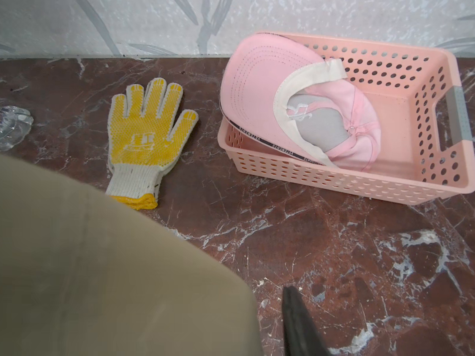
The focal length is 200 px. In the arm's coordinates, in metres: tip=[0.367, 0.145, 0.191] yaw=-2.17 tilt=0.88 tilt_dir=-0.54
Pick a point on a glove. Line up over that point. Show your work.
Glove: pixel (147, 144)
Spot straight below the gripper: (272, 281)
Offset right in the picture ≈ -0.205 m
Offset up in the picture ≈ 0.190 m
Picture right, in the arm's axes = (cos(yaw), sin(yaw)) = (cos(-2.17), sin(-2.17)) = (-0.564, -0.826)
Picture up, in the arm's axes = (-sin(yaw), cos(yaw)) = (0.826, -0.564)
Move = offset right · picture right + offset up · picture up = -0.205 · (-0.564, -0.826) + 0.190 · (0.826, -0.564) = (0.273, 0.062) m
Target = tip + move = (0.367, 0.145) + (0.273, 0.062) = (0.640, 0.207) m
Distance to move = √(0.273² + 0.062²) = 0.280 m
Lined up before moving (within 0.02 m)? 0.280 ≥ 0.02, so no
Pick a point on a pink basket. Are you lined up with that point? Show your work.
Pink basket: pixel (404, 77)
Spot straight below the gripper: (272, 281)
Offset right in the picture ≈ 0.222 m
Offset up in the picture ≈ 0.290 m
Picture right, in the arm's axes = (cos(yaw), sin(yaw)) = (cos(-2.17), sin(-2.17)) = (-0.564, -0.826)
Picture up, in the arm's axes = (-sin(yaw), cos(yaw)) = (0.826, -0.564)
Move = offset right · picture right + offset up · picture up = 0.222 · (-0.564, -0.826) + 0.290 · (0.826, -0.564) = (0.114, -0.347) m
Target = tip + move = (0.367, 0.145) + (0.114, -0.347) = (0.481, -0.202) m
Distance to move = √(0.114² + (-0.347)²) = 0.365 m
Lined up (within 0.02 m)? 0.365 ≥ 0.02, so no
